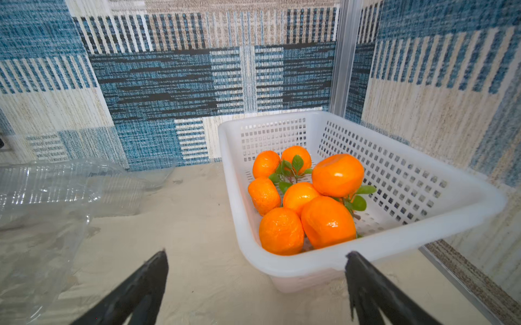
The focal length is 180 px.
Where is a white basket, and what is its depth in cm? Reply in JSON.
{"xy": [429, 201], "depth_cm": 23.4}
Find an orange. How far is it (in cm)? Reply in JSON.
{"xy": [281, 231], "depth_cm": 22.0}
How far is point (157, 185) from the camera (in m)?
0.413
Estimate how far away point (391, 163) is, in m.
0.278
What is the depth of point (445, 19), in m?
0.233
